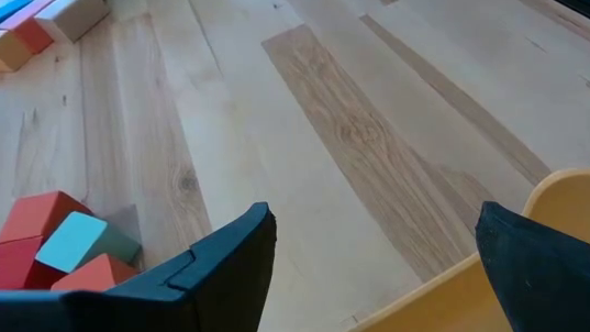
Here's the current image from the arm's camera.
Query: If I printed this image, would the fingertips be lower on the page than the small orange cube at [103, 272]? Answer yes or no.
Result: No
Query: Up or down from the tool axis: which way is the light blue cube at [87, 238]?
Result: Down
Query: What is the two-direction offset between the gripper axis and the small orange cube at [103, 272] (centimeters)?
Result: Left: 13.1 centimeters; down: 6.0 centimeters
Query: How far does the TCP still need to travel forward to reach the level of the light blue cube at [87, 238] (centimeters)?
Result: 6.9 centimeters
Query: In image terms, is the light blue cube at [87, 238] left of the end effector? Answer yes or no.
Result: Yes
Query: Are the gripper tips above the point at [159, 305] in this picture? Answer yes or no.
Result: Yes
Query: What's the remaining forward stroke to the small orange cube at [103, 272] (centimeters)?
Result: 5.1 centimeters
